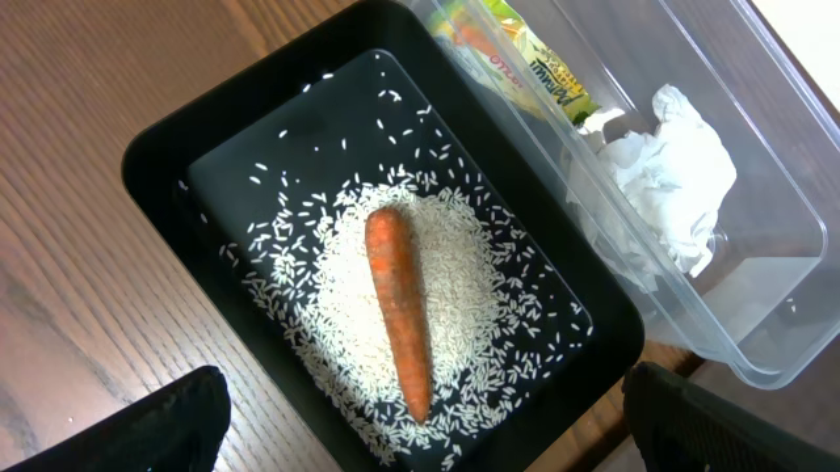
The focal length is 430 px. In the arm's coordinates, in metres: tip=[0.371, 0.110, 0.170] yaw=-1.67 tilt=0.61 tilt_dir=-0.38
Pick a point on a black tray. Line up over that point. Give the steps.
Black tray: at (156, 171)
Spot straight below the gripper: (366, 325)
Offset right in the picture ≈ -0.122 m
Offset up in the picture ≈ 0.087 m
Picture right, in the arm's axes = (cos(yaw), sin(yaw)) = (cos(-1.67), sin(-1.67)) = (-0.099, -0.995)
Picture up, in the arm's axes = (-sin(yaw), cos(yaw)) = (0.995, -0.099)
Move = offset right × picture right + offset up × picture up = -0.122 × (-0.099, -0.995) + 0.087 × (0.995, -0.099) = (0.099, 0.113) m
Goal = tip + move = (0.371, 0.110) + (0.099, 0.113) = (0.470, 0.223) m
Length of the move = √(0.099² + 0.113²) = 0.150 m
Lined up already (within 0.02 m)? 0.150 ≥ 0.02, so no
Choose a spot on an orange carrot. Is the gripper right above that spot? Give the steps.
Orange carrot: at (399, 308)
Spot straight below the gripper: (366, 325)
Offset right in the picture ≈ 0.017 m
Offset up in the picture ≈ 0.012 m
Picture right, in the arm's axes = (cos(yaw), sin(yaw)) = (cos(-1.67), sin(-1.67)) = (-0.099, -0.995)
Picture up, in the arm's axes = (-sin(yaw), cos(yaw)) = (0.995, -0.099)
Move = offset right × picture right + offset up × picture up = 0.017 × (-0.099, -0.995) + 0.012 × (0.995, -0.099) = (0.010, -0.018) m
Goal = tip + move = (0.371, 0.110) + (0.010, -0.018) = (0.381, 0.092) m
Length of the move = √(0.010² + (-0.018)²) = 0.021 m
Lined up (within 0.02 m)? 0.021 ≥ 0.02, so no
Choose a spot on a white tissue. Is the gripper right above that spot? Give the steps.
White tissue: at (670, 177)
Spot straight below the gripper: (366, 325)
Offset right in the picture ≈ 0.194 m
Offset up in the picture ≈ 0.099 m
Picture right, in the arm's axes = (cos(yaw), sin(yaw)) = (cos(-1.67), sin(-1.67)) = (-0.099, -0.995)
Picture up, in the arm's axes = (-sin(yaw), cos(yaw)) = (0.995, -0.099)
Move = offset right × picture right + offset up × picture up = 0.194 × (-0.099, -0.995) + 0.099 × (0.995, -0.099) = (0.079, -0.203) m
Goal = tip + move = (0.371, 0.110) + (0.079, -0.203) = (0.450, -0.093) m
Length of the move = √(0.079² + (-0.203)²) = 0.218 m
Lined up (within 0.02 m)? 0.218 ≥ 0.02, so no
